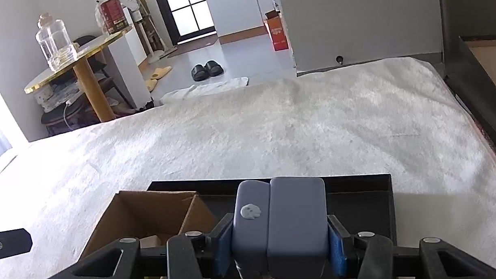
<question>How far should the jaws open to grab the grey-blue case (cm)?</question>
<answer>2.3</answer>
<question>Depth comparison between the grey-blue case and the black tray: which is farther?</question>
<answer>black tray</answer>
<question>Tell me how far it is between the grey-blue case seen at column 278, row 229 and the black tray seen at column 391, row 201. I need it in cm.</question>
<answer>30.3</answer>
